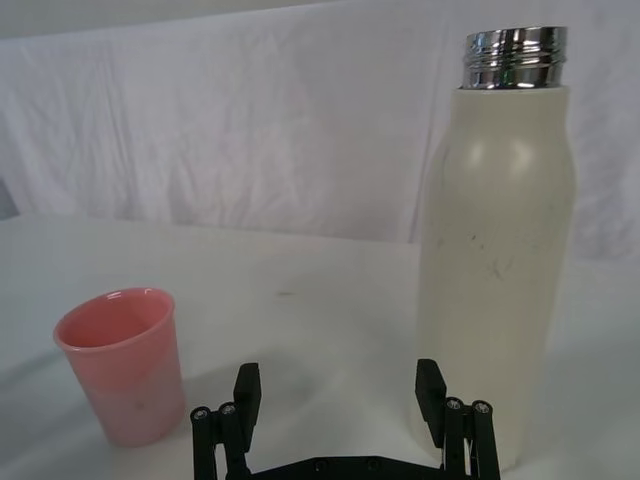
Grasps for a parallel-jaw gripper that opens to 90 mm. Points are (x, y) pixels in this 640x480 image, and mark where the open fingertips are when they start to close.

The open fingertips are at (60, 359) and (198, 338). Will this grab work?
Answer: Yes

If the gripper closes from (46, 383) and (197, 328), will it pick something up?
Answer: Yes

